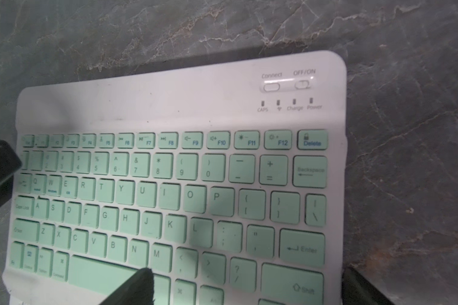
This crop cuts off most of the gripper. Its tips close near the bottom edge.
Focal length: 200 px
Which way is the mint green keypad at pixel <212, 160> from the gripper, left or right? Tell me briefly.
Left, that's it.
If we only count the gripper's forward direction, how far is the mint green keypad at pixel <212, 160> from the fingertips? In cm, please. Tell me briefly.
Roughly 3.9 centimeters ahead of the tips.
